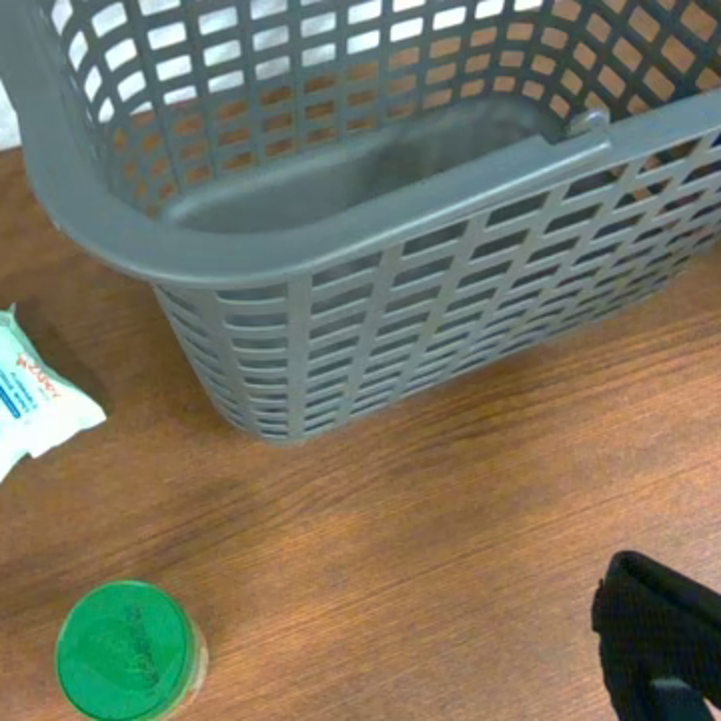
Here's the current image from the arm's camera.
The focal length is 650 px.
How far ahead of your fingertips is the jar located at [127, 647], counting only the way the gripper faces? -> Estimated 6.0 inches.
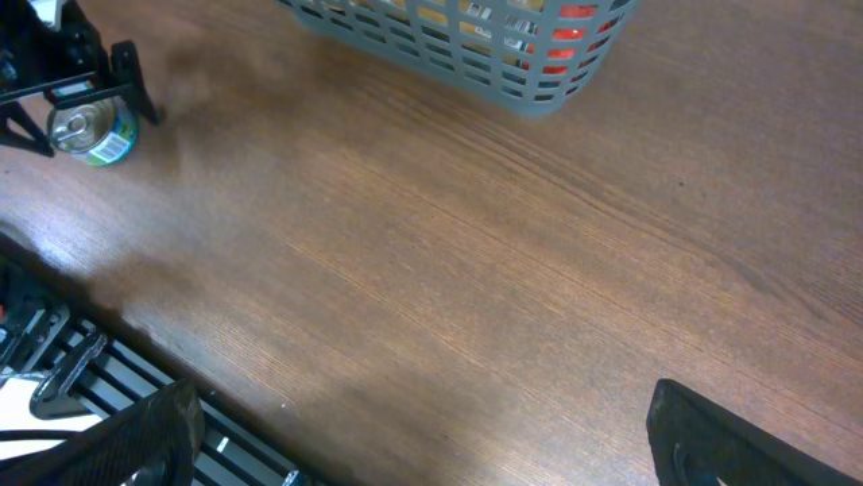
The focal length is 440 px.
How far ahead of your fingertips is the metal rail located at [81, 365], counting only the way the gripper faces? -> Estimated 9.1 inches.
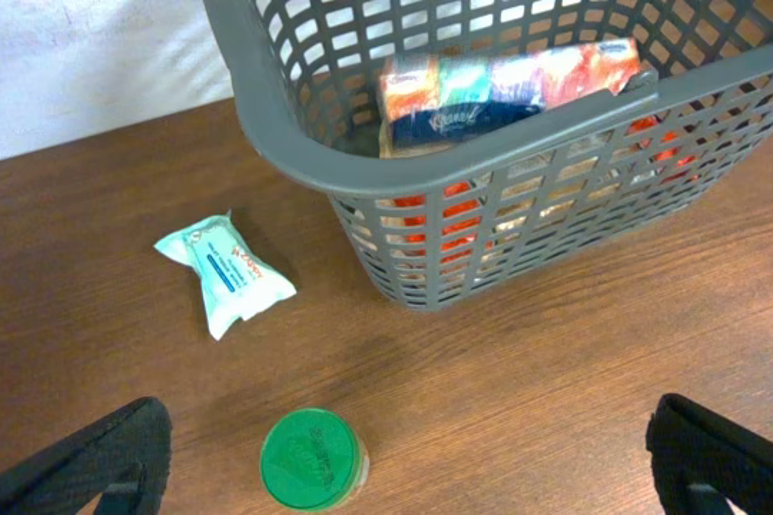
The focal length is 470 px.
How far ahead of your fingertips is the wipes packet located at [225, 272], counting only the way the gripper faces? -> Estimated 12.7 inches.
